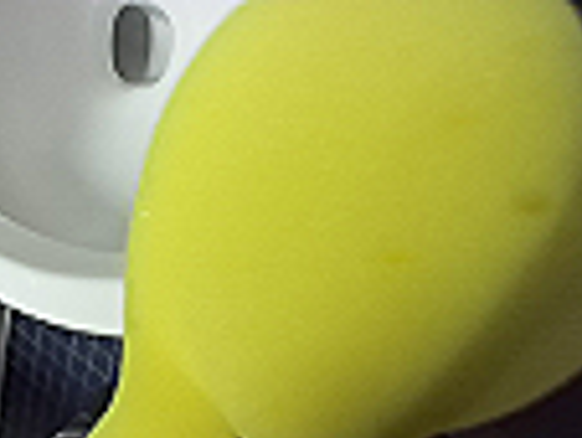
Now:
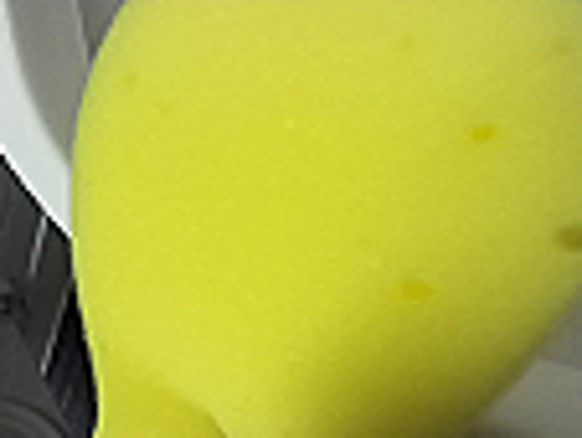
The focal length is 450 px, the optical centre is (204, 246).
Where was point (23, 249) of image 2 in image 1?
out of view
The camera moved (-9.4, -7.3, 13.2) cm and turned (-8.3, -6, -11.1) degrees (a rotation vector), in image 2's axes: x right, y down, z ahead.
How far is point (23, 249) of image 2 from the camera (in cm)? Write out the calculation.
In image 1: out of view, so can't triangulate
Depth by eye ≈ 89.4 cm
